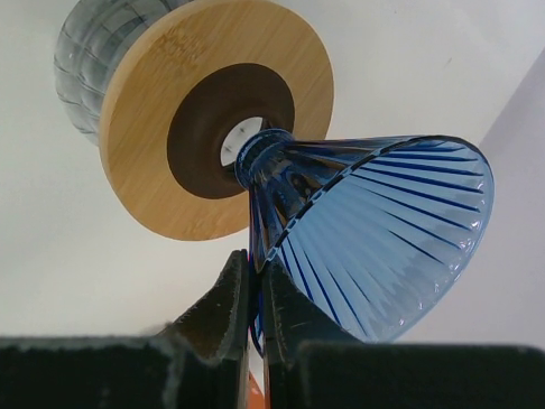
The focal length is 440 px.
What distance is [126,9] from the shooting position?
224 mm

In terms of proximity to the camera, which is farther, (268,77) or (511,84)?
(511,84)

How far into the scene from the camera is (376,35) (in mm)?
375

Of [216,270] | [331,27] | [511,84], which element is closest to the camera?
[331,27]

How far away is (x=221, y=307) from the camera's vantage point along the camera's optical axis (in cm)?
9.2

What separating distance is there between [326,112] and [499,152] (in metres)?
0.446

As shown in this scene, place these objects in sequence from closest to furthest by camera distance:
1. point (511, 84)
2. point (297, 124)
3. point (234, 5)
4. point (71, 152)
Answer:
1. point (234, 5)
2. point (297, 124)
3. point (71, 152)
4. point (511, 84)

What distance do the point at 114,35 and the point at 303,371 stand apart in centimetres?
22.9

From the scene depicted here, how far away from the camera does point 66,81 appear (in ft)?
0.819

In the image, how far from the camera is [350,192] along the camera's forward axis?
176mm

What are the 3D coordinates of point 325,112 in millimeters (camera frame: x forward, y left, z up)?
(236, -28, 49)

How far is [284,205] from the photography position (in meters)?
0.131

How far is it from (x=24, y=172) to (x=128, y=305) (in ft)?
0.522

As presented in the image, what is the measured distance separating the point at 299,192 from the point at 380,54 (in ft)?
0.995

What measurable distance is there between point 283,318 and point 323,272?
9.3 centimetres

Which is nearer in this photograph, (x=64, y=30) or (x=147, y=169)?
(x=147, y=169)

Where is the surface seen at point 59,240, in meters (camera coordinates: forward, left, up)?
(0.304, 0.150, -0.025)

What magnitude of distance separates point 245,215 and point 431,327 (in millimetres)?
483

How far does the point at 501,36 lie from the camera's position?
0.485 meters

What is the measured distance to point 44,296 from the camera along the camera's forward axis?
0.321 m

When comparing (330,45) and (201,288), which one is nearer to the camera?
(330,45)

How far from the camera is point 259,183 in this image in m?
0.168

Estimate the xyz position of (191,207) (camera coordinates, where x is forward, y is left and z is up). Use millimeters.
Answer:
(210, 39, -2)
